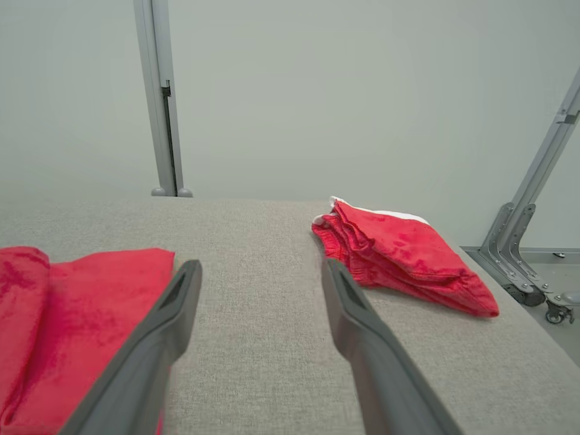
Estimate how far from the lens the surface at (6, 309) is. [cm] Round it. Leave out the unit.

18

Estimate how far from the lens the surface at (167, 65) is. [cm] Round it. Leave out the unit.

64

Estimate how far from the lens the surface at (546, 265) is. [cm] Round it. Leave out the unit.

104

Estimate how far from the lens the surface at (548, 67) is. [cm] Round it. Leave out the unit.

76

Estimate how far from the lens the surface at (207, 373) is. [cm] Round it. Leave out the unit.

21

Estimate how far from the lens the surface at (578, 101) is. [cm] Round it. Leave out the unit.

80

